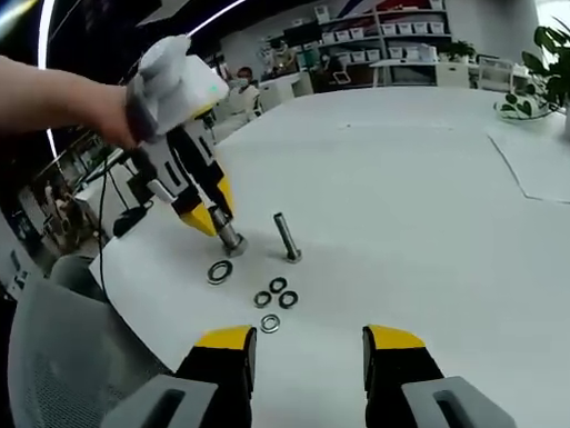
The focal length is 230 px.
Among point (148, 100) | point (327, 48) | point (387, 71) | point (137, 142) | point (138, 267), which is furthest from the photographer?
point (327, 48)

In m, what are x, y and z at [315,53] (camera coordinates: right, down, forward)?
(0.484, -2.855, 3.442)

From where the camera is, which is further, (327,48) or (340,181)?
(327,48)

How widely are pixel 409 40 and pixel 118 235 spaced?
535.8 cm

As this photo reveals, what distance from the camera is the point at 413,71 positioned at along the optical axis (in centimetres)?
355.4

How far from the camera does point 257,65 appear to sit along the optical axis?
4.689m

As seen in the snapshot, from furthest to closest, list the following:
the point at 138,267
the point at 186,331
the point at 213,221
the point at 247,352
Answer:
the point at 138,267, the point at 213,221, the point at 186,331, the point at 247,352

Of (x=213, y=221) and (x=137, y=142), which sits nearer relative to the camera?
(x=137, y=142)

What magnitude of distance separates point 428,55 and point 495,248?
3184 mm

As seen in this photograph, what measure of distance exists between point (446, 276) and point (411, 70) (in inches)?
200.89

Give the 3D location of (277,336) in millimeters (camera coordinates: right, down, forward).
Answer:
(-8, 107, 186)

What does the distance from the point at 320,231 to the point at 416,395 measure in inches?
9.20

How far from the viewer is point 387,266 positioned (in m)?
0.207

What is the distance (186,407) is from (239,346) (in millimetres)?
41

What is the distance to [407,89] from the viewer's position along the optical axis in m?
0.781

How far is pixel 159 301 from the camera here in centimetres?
26.5

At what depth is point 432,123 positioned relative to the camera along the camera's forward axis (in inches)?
17.31

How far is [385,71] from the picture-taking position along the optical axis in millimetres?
3914

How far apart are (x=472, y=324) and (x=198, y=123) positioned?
328 millimetres

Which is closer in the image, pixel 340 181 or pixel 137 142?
pixel 137 142

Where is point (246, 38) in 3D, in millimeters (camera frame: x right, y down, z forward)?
(-1002, -4244, 4441)

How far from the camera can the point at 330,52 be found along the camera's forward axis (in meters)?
4.321

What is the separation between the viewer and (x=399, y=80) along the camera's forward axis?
3.859 metres
